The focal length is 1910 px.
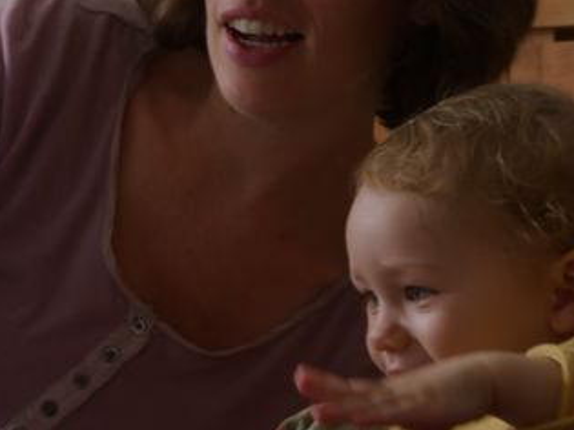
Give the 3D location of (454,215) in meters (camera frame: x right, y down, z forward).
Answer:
(0.12, 0.00, 1.32)

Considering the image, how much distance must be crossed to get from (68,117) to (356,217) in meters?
0.43

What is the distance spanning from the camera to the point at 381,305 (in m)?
1.37

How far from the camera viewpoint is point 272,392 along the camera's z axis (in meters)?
1.68

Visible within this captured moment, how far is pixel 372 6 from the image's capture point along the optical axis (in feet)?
5.53

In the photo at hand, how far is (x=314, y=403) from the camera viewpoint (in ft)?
3.36

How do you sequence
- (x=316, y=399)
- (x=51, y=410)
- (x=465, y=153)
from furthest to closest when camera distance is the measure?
(x=51, y=410) → (x=465, y=153) → (x=316, y=399)

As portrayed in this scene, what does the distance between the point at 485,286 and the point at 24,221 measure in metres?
0.54

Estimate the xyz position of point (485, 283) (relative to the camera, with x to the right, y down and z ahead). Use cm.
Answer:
(14, 5, 131)

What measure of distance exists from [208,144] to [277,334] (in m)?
0.19

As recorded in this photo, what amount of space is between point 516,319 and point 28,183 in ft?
1.84

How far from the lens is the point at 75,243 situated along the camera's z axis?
1688 mm

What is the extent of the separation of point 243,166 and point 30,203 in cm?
19

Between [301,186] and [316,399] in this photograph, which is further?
[301,186]

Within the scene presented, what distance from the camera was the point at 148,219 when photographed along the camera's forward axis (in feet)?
5.62

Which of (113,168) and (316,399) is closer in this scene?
(316,399)

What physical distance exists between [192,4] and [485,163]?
1.65ft

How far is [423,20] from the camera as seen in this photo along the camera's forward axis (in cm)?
173

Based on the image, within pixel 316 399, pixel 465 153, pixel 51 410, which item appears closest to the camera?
pixel 316 399

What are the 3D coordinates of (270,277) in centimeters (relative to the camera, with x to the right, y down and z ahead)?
(-1, 6, 171)

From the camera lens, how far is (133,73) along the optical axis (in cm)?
176

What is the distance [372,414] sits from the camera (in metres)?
1.01
